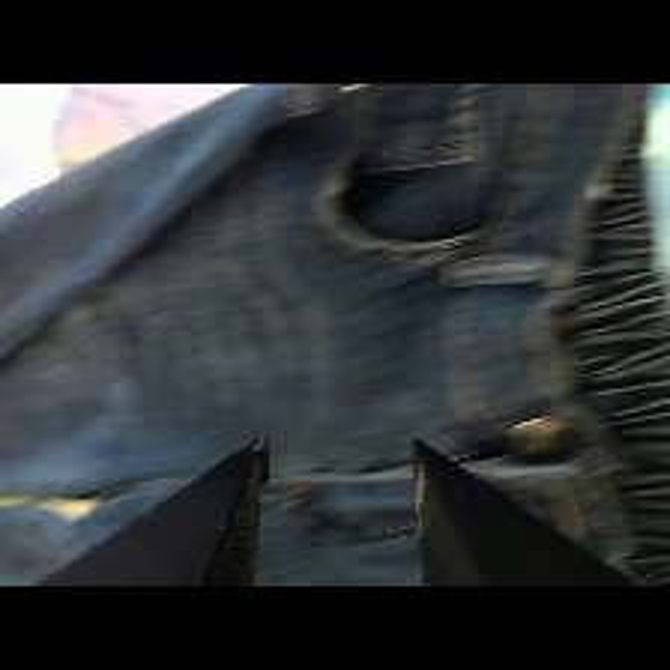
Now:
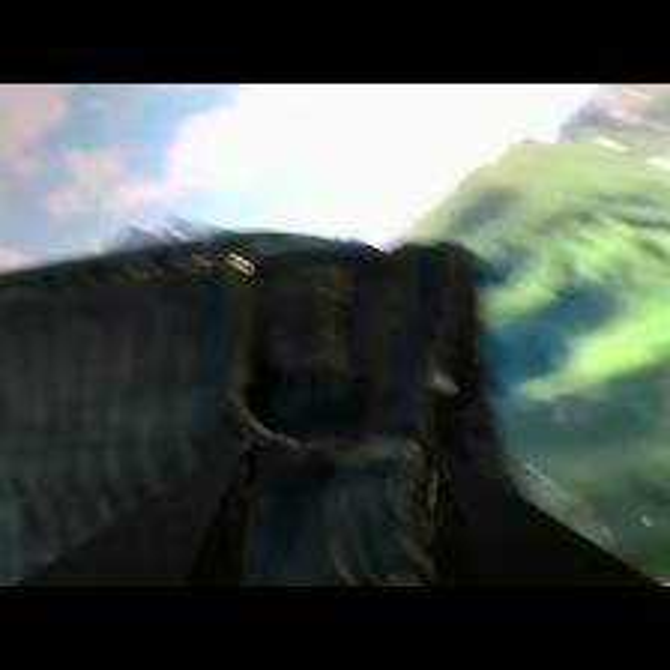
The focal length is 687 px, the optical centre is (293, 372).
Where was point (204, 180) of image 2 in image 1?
out of view
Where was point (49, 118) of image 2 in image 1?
out of view
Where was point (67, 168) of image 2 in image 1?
out of view
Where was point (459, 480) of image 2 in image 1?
on the gripper
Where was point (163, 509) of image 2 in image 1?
on the gripper
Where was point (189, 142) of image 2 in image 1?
out of view
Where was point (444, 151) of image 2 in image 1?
out of view
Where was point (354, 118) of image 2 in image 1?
out of view
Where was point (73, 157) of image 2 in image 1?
out of view
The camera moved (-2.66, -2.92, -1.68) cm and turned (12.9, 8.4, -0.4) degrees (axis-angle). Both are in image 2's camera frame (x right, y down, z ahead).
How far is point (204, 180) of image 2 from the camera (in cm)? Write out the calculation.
Match in image 1: out of view, so can't triangulate
Estimated depth: about 39.0 cm
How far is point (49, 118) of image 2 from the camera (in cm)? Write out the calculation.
Match in image 1: out of view, so can't triangulate
Estimated depth: about 42.9 cm
